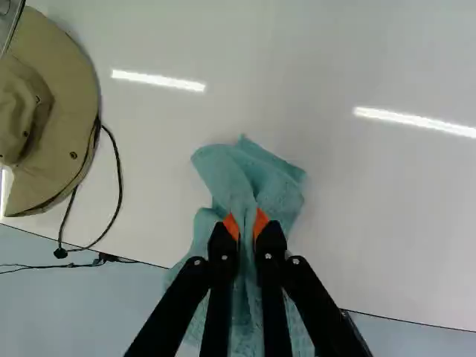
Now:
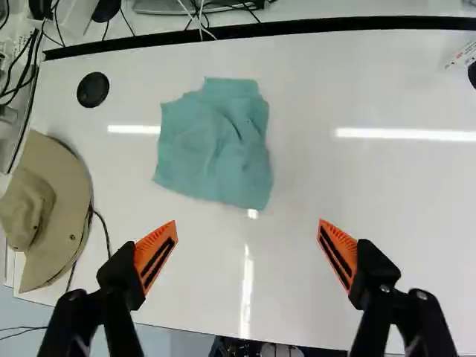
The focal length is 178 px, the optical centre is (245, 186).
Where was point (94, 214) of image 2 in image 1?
[102, 129]
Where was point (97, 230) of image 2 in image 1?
[106, 150]
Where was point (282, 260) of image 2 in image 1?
[341, 211]
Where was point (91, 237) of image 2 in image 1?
[98, 158]
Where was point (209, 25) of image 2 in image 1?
out of view
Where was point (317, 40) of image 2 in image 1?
out of view
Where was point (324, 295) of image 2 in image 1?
[387, 257]
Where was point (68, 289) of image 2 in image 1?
[67, 219]
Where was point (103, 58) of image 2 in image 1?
out of view
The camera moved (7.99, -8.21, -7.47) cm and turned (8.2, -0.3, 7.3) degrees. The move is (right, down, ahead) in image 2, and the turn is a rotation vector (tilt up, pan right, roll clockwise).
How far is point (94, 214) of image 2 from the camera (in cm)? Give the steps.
Same point in image 1: (102, 129)
Lens distortion: small
Without the rotation = (102, 129) rotated by (-8.2, 0.3, -7.3) degrees = (103, 174)
Shift in y = 174 - 214 = -40 px
Pixels from centre = 174 - 186 = -12 px
Depth = (focal length × move down - pixels from centre × move ahead) / shift = (178 × (-8.21) - (-12) × (-7.47)) / (-40) = (-1461.38 - 89.64) / (-40) = -1551.02 / (-40) = 38.8 cm
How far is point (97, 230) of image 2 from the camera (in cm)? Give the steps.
Same point in image 1: (106, 150)
Lens distortion: small
Without the rotation = (106, 150) rotated by (-8.2, 0.3, -7.3) degrees = (107, 193)
Shift in y = 193 - 230 = -37 px
Pixels from centre = 193 - 186 = 7 px
Depth = (focal length × move down - pixels from centre × move ahead) / shift = (178 × (-8.21) - 7 × (-7.47)) / (-37) = (-1461.38 - (-52.29)) / (-37) = -1409.09 / (-37) = 38.1 cm
